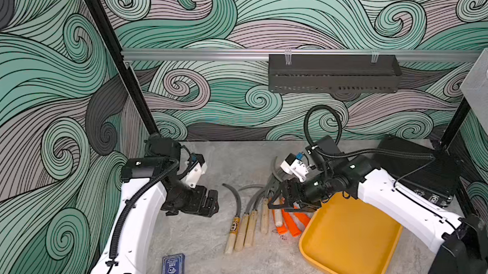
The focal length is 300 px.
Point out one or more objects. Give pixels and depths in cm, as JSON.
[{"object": "blue playing card box", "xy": [173, 265], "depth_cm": 88.4}]
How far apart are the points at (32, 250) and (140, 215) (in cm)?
39.7
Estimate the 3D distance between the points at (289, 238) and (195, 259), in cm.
29.5
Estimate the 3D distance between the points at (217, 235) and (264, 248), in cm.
16.3
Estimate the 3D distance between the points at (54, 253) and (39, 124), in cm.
31.1
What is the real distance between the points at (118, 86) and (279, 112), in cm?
55.9
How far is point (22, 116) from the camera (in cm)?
64.0
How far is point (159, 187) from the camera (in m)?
0.531
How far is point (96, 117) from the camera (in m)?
0.886
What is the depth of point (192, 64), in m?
1.015
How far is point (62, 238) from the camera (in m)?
0.755
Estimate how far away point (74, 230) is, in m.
0.799
